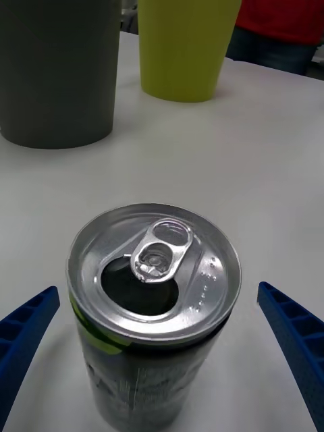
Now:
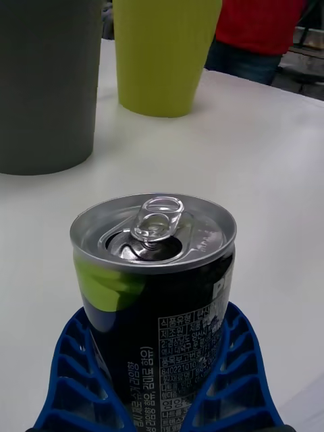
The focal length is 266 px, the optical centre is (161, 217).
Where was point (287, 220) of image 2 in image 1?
[303, 199]
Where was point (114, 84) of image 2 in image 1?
[138, 73]
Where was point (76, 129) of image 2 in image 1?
[96, 106]
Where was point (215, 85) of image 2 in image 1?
[240, 74]
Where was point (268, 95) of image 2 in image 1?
[295, 84]
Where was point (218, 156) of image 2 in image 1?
[236, 138]
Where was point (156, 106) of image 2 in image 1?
[177, 92]
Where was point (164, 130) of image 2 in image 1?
[184, 114]
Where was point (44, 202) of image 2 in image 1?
[63, 172]
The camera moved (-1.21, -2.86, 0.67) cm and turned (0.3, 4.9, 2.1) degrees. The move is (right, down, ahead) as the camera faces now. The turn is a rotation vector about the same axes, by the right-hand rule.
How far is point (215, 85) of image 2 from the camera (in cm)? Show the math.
In image 1: (240, 74)
Lens distortion: small
Corrected for the turn = (240, 74) rotated by (-0.3, -4.9, -2.1) degrees = (211, 76)
Parallax in y = 76 - 85 = -9 px, too small to triangulate
Depth by eye ≈ 75.2 cm
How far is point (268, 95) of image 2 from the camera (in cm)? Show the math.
In image 1: (295, 84)
Lens distortion: small
Corrected for the turn = (295, 84) rotated by (-0.3, -4.9, -2.1) degrees = (263, 86)
Parallax in y = 86 - 95 = -9 px, too small to triangulate
Depth by eye ≈ 75.0 cm
